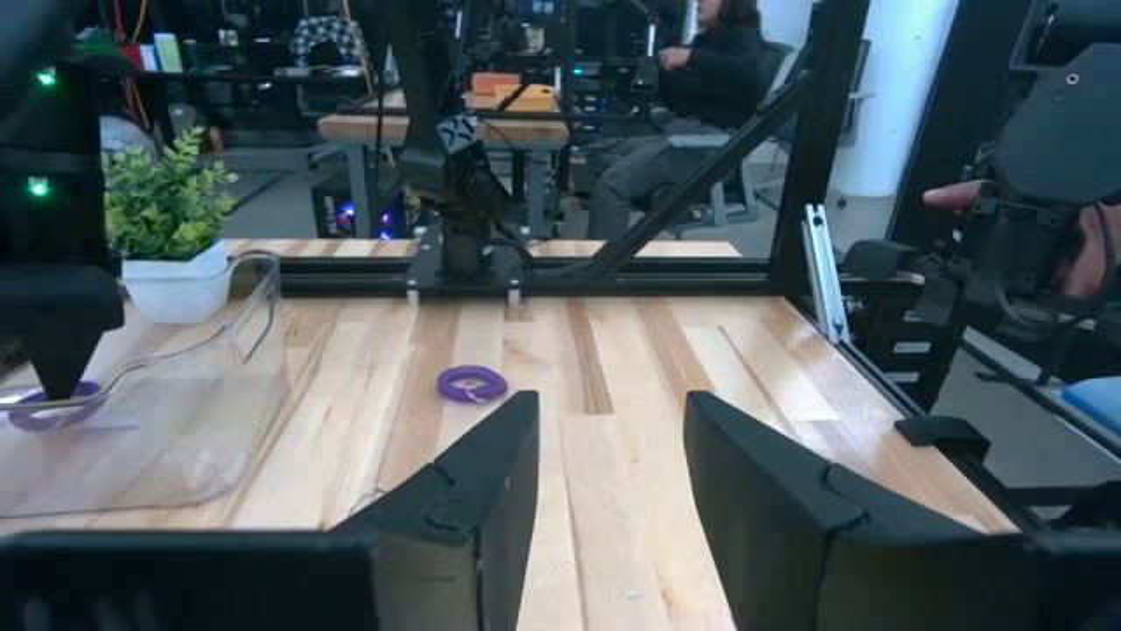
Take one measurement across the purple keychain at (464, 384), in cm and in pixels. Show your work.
Physical size ≈ 5.8 cm
Edge pixels: (437, 384), (507, 384)
Size in pixels = 507 − 437 = 70 px
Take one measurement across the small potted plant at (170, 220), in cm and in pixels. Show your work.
Physical size ≈ 16.2 cm
Edge pixels: (168, 148), (175, 324)
Size in pixels = √((175 − 168)² + (324 − 148)²) = 176 px
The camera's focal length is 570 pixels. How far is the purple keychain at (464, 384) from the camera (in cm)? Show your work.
Depth = focal length × physical size / size in pixels = 570 × 5.8 / 70 = 47.2 cm
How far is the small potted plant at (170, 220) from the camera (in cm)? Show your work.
Depth = focal length × physical size / size in pixels = 570 × 16.2 / 176 = 52.5 cm
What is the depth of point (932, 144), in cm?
278.6
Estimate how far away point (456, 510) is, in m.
0.062
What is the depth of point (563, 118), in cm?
186.1
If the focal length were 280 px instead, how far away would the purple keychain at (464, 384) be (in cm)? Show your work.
Depth = focal length × physical size / size in pixels = 280 × 5.8 / 70 = 23.2 cm
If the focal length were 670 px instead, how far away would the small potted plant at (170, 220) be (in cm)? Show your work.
Depth = focal length × physical size / size in pixels = 670 × 16.2 / 176 = 61.7 cm
